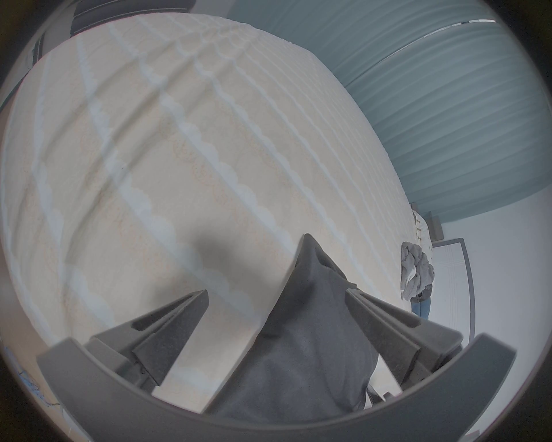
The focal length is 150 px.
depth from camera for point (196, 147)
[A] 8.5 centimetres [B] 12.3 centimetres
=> [B] 12.3 centimetres
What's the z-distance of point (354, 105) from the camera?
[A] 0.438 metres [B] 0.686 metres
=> [B] 0.686 metres
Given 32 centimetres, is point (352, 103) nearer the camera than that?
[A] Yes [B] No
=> [B] No
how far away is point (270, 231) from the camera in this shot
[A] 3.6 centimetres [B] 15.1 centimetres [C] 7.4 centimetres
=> [B] 15.1 centimetres
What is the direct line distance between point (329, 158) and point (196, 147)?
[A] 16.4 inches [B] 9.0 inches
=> [B] 9.0 inches
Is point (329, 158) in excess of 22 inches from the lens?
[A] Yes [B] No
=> [B] No
